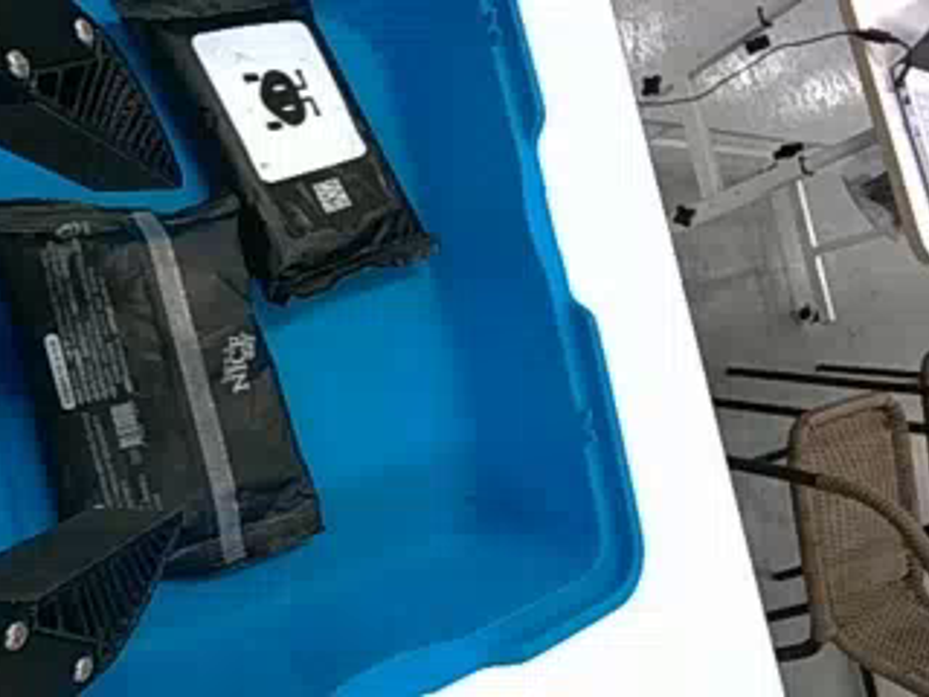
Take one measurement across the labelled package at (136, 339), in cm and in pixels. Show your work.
Physical span ≈ 13.4 cm
Endpoints: (101, 210), (200, 574)
Apparent span = sqrt((200 - 101)^2 + (574 - 210)^2) = 377 px
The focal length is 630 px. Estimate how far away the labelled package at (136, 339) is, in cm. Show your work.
Distance from the camera = focal length * physical span / apparent span = 630 * 13.4 / 377 = 22.4 cm
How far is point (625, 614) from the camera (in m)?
0.359
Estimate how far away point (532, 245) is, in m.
0.273
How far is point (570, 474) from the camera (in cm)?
26.7
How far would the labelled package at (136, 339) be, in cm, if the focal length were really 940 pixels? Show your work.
Distance from the camera = focal length * physical span / apparent span = 940 * 13.4 / 377 = 33.4 cm
